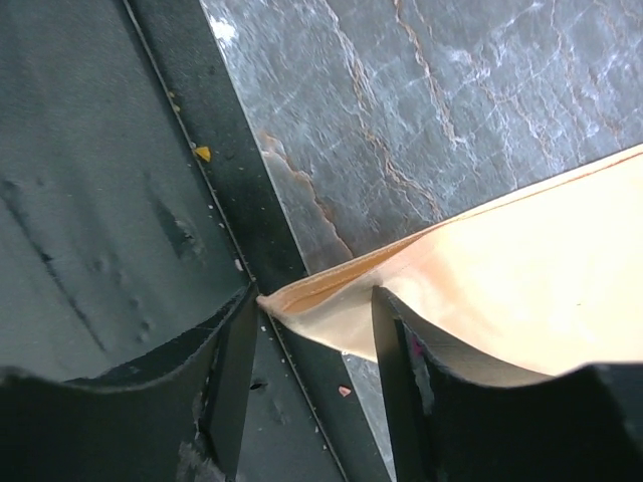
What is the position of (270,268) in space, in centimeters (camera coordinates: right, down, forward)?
(-2.0, 1.1, 16.0)

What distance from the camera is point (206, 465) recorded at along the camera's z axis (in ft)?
0.262

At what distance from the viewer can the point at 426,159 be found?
159 mm

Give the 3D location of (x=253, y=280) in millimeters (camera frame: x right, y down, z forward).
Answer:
(-27, 16, 159)

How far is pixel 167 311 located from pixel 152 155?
59mm

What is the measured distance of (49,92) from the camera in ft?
0.407

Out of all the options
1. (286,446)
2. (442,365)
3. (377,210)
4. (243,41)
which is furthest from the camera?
(286,446)

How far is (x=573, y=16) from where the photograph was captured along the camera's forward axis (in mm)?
156

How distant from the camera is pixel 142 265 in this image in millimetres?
145

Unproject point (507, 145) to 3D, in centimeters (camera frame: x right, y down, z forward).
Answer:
(8.0, -4.1, 16.5)

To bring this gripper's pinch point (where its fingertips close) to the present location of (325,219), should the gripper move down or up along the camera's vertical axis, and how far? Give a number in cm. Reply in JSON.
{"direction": "up", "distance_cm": 3.0}

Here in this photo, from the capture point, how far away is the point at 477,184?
16.7 cm

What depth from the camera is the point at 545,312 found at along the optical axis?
7.61 inches

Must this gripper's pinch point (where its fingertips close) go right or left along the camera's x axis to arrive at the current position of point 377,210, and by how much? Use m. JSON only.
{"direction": "right", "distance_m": 0.025}

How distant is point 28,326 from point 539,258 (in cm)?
21.4

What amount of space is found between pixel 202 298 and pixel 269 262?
0.030 metres

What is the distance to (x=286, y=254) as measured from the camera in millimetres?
159

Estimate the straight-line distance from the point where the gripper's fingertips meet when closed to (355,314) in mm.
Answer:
21

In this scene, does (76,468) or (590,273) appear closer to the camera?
(76,468)

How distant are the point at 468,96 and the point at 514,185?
0.147 ft

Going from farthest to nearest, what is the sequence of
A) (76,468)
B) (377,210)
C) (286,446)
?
1. (286,446)
2. (377,210)
3. (76,468)

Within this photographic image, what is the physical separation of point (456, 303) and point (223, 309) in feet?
0.361

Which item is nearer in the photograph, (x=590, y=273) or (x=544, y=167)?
(x=544, y=167)

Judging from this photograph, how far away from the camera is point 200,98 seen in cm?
13.9

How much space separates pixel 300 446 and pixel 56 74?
0.177m

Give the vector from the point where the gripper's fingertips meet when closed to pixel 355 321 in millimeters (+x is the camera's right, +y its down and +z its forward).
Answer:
(16, 12, 11)

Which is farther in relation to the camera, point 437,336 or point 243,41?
point 243,41
